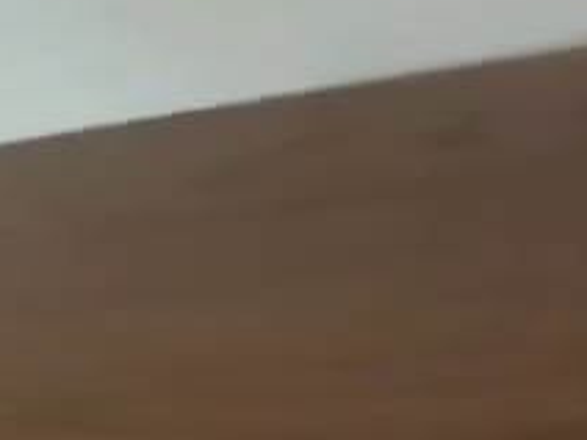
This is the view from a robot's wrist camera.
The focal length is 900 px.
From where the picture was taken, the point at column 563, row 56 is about 56.8 centimetres away.
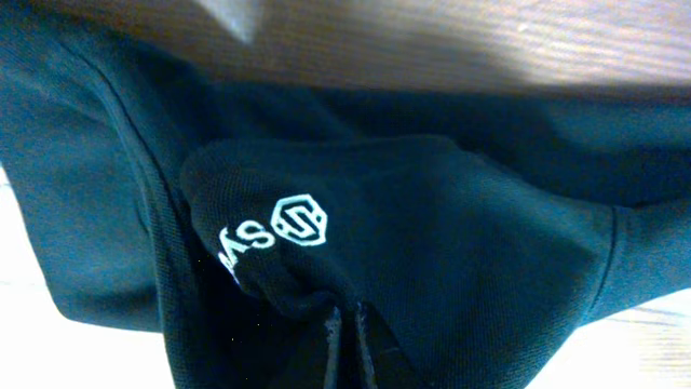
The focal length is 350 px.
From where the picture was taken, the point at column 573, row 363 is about 28.9 centimetres away.
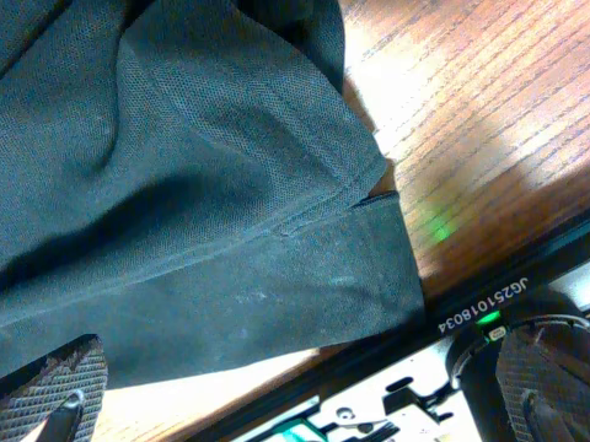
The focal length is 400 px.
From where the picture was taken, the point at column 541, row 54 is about 14.5 centimetres away.
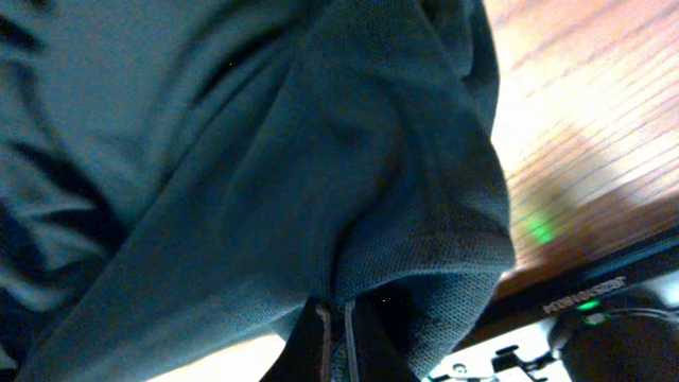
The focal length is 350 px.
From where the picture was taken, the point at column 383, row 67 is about 13.4 centimetres away.
